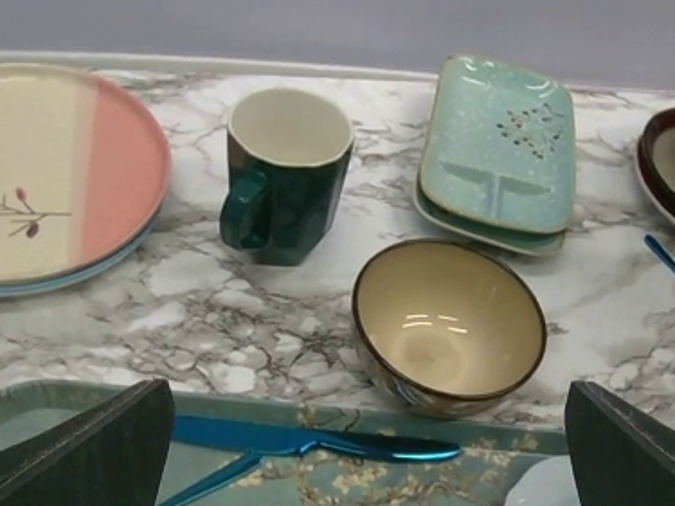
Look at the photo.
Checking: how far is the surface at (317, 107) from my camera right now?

0.498 metres

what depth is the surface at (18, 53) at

0.681 metres

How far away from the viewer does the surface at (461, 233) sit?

0.563 metres

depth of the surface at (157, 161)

0.555 metres

